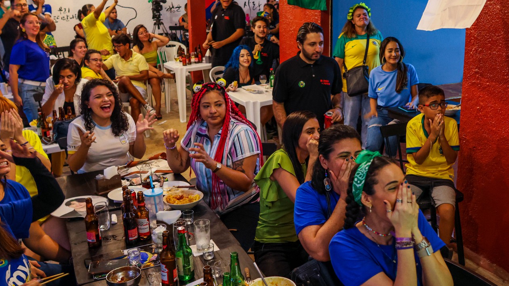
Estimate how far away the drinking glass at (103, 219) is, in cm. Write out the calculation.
Opposite edges: (98, 205), (104, 231)
Physical span ~ 15.1 cm
Apparent span = sqrt((104 - 98)**2 + (231 - 205)**2) = 27 px
Focal length ~ 500 px
Distance from the camera = focal length * physical span / apparent span = 500 * 15.1 / 27 = 279.6 cm
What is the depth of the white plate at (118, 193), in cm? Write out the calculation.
Opposite edges: (107, 196), (149, 190)
Physical span ~ 26.9 cm
Apparent span = sqrt((149 - 107)**2 + (196 - 190)**2) = 42 px
Distance from the camera = focal length * physical span / apparent span = 500 * 26.9 / 42 = 320.2 cm
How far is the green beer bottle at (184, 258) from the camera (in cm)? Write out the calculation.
Opposite edges: (180, 226), (187, 283)
Physical span ~ 26.8 cm
Apparent span = sqrt((187 - 180)**2 + (283 - 226)**2) = 57 px
Distance from the camera = focal length * physical span / apparent span = 500 * 26.8 / 57 = 235.1 cm
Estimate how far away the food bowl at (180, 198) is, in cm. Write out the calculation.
Opposite edges: (163, 197), (203, 197)
Physical span ~ 23.7 cm
Apparent span = 203 - 163 = 40 px
Distance from the camera = focal length * physical span / apparent span = 500 * 23.7 / 40 = 296.2 cm
